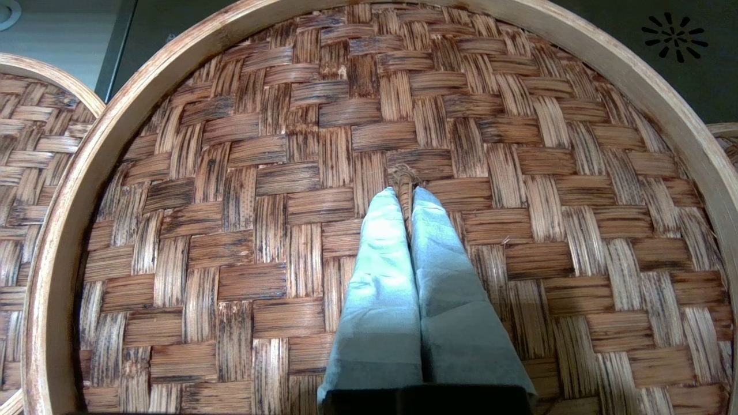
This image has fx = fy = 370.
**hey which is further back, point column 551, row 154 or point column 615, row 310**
It would be point column 551, row 154.

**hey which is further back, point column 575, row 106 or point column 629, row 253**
It would be point column 575, row 106.

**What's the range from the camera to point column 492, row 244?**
It's 15.8 cm away.

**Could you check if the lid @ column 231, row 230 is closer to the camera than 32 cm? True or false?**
true

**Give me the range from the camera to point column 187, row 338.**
Point column 187, row 338 sits about 15.3 cm away.

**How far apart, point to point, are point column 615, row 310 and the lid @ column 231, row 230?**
Around 16.3 cm.

